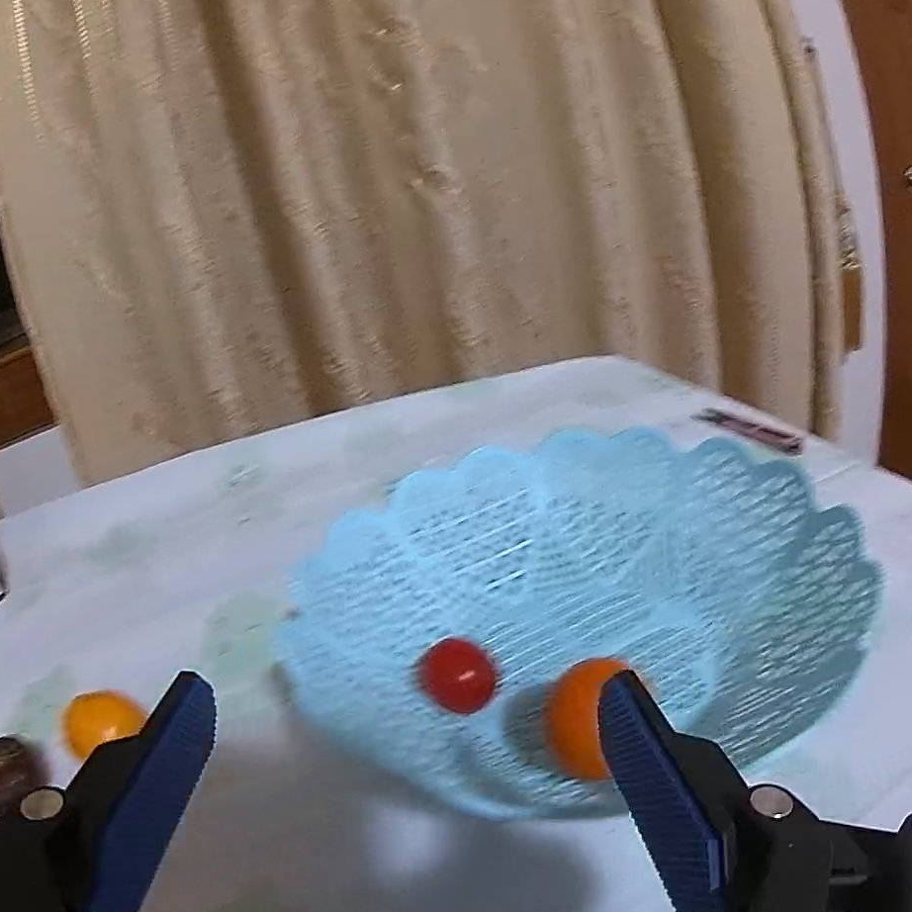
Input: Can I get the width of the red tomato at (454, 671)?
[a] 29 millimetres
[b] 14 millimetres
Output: a
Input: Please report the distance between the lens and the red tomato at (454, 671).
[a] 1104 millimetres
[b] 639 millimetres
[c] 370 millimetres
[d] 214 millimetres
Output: d
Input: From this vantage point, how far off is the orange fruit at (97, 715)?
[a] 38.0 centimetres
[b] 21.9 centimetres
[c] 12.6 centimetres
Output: b
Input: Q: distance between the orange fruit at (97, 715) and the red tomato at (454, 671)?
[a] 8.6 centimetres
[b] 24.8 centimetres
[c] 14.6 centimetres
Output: c
